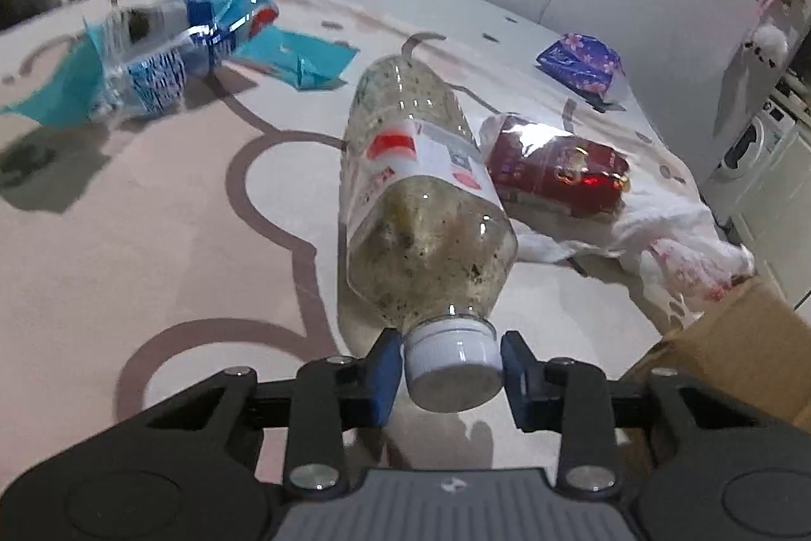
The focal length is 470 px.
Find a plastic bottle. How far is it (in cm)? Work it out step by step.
Location: (430, 234)
Endpoints: (347, 267), (499, 202)
Size in pixels = sqrt((499 - 347)**2 + (267 - 202)**2) = 165 px
Physical size ~ 6.0 cm
Depth = focal length * physical size / size in pixels = 470 * 6.0 / 165 = 17.1 cm
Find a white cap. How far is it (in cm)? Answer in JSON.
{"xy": [451, 355], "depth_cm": 12.1}
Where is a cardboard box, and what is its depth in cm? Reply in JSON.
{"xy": [751, 347], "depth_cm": 16.6}
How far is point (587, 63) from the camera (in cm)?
61.1
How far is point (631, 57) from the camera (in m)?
0.965
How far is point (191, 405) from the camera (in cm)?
8.0
